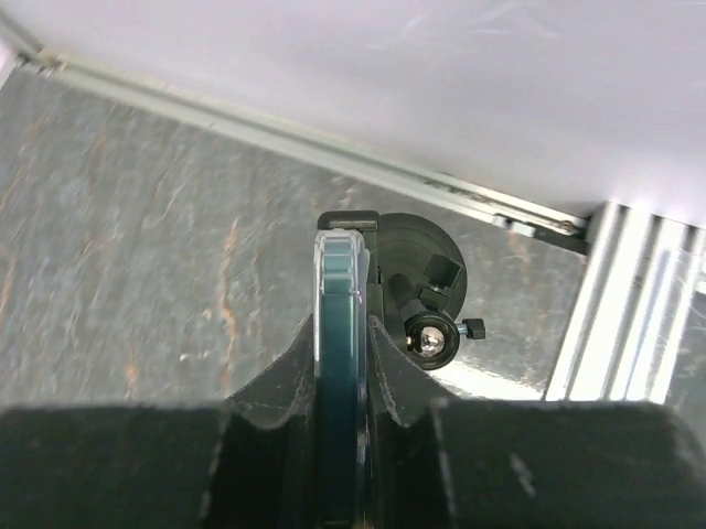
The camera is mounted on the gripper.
ok so the point at (383, 477) and the point at (193, 45), which one is further away from the camera in this shot
Options: the point at (383, 477) | the point at (193, 45)
Answer: the point at (193, 45)
Tell me the distance from the camera to the point at (73, 283).
Options: 75.2 centimetres | 45.7 centimetres
Answer: 45.7 centimetres
what is distance of the point at (442, 393) to the camera
Options: 4.0 centimetres | 2.0 centimetres | 8.3 centimetres | 0.9 centimetres
Answer: 8.3 centimetres
How far is the point at (17, 144) from where the picture was taken?
Options: 101.5 centimetres | 202.7 centimetres | 50.9 centimetres
Answer: 50.9 centimetres
Distance of the point at (252, 396) from the lens?
Options: 8.2 centimetres | 4.0 centimetres
Answer: 8.2 centimetres
